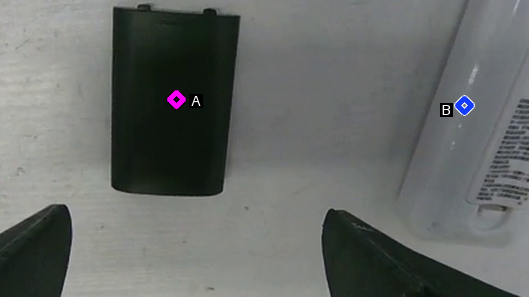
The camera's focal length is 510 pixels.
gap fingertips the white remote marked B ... 3.6 in.
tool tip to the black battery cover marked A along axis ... 1.4 in.
